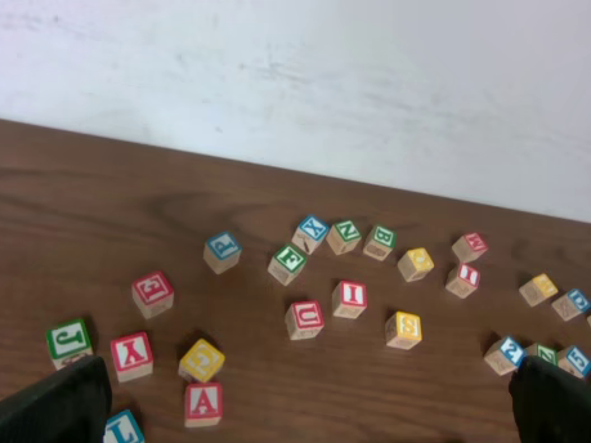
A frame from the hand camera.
How wide is the blue-faced cube at pixel <223, 250>, so I know how far to open the claw?
Answer:
1.7 inches
Before I do anything, I need to know how wide the yellow cube at pixel <204, 359> is.
Answer:
1.4 inches
Report the depth value at the blue-faced cube at pixel <223, 250>.
Answer:
17.9 inches
Need the farther of the yellow cube at pixel <204, 359> and the yellow block at pixel <417, 255> from the camera.
Answer:
The yellow block
Give me the direct distance from the yellow cube at pixel <204, 359> to the yellow block at pixel <417, 255>.
Answer:
11.6 inches
